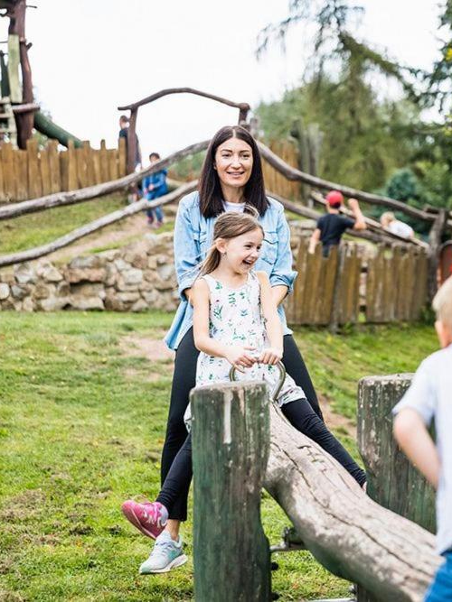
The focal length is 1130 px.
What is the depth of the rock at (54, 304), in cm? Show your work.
Endpoints: (40, 304), (66, 303)
Actual size: about 31.2 cm
Apparent size = sqrt((66 - 40)^2 + (304 - 303)^2) = 26 px
Distance from the camera = focal length * actual size / apparent size = 1130 * 31.2 / 26 = 1356.0 cm
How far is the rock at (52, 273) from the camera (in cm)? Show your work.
Endpoints: (39, 272), (61, 272)
Actual size: about 25.9 cm
Apparent size = 61 - 39 = 22 px
Distance from the camera = focal length * actual size / apparent size = 1130 * 25.9 / 22 = 1330.3 cm
